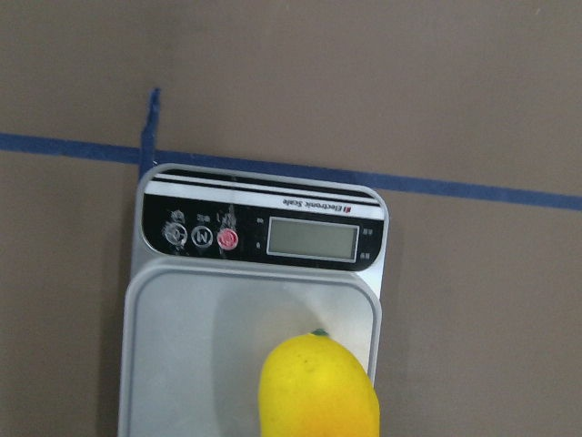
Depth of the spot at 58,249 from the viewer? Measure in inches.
Around 10.1 inches
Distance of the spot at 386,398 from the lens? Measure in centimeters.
Around 28.8 centimeters
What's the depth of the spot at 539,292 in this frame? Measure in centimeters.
Around 29.6 centimeters
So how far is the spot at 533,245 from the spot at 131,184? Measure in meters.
Around 0.271 meters
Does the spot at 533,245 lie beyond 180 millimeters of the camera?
Yes
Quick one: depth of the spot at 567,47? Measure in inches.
Around 11.2 inches
